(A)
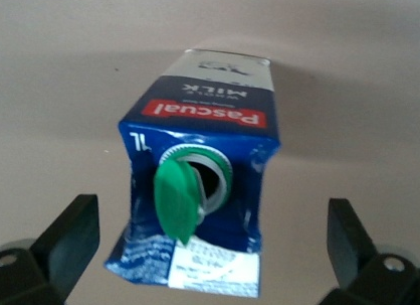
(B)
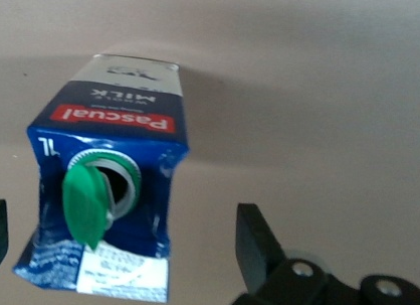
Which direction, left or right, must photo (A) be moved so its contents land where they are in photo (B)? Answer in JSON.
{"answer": "left"}
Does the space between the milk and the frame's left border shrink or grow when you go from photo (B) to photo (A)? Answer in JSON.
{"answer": "grow"}
